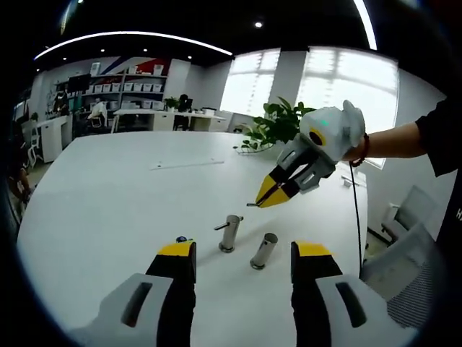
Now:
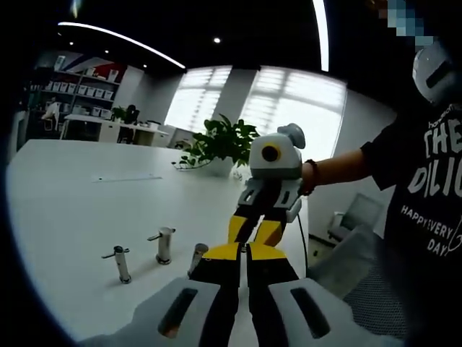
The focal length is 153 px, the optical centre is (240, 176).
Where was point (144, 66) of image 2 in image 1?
[189, 57]
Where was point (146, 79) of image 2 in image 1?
[195, 68]
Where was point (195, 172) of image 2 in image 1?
[258, 156]
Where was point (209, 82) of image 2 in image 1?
[260, 66]
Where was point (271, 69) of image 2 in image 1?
[320, 50]
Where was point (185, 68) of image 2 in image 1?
[232, 54]
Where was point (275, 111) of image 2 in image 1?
[331, 93]
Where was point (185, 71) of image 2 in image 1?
[233, 57]
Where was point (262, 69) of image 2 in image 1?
[311, 50]
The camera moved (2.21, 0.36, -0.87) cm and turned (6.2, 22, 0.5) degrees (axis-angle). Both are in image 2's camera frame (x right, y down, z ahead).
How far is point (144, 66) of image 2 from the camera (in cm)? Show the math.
In image 1: (189, 57)
Lens distortion: too large to triangulate
Depth ≈ 353.8 cm
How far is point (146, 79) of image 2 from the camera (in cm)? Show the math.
In image 1: (195, 68)
Lens distortion: too large to triangulate
Depth ≈ 394.8 cm
